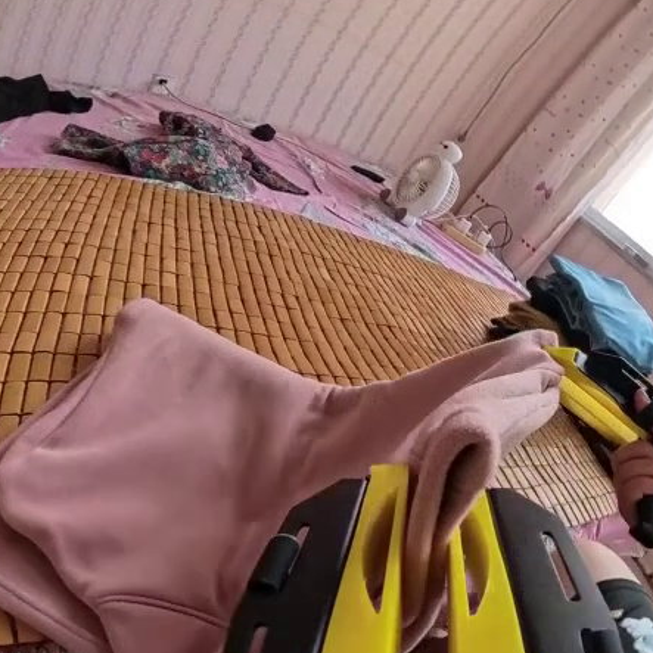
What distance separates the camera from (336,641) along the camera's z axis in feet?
0.195

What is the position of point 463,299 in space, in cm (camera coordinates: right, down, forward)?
(35.8, -8.1, 108.4)

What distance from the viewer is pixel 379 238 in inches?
47.74

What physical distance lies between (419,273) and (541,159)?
1.569 m

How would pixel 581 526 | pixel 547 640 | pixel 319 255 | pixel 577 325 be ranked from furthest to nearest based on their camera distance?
pixel 319 255 → pixel 577 325 → pixel 581 526 → pixel 547 640

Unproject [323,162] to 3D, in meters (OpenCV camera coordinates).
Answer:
(-0.036, -0.665, 1.696)

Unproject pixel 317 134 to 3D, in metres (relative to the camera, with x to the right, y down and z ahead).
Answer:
(-0.084, -0.975, 2.093)

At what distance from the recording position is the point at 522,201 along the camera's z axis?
2.126m

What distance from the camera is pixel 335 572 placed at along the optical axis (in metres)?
0.075

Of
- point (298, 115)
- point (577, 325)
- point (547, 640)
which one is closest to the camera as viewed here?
point (547, 640)

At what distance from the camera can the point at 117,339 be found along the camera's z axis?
1.309ft

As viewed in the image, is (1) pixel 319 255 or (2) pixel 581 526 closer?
(2) pixel 581 526

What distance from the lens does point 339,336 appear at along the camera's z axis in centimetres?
68.3

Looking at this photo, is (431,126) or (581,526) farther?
(431,126)

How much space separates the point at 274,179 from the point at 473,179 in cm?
164.0

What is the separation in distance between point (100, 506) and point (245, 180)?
0.983 m

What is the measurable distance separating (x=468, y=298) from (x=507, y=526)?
1.087 m

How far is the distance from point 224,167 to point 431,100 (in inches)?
60.73

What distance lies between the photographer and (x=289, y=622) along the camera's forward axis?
0.210ft

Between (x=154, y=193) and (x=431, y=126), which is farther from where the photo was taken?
(x=431, y=126)

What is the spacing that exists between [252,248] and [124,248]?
244 mm

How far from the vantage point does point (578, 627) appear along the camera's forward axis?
51 mm

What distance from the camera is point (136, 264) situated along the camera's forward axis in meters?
0.625
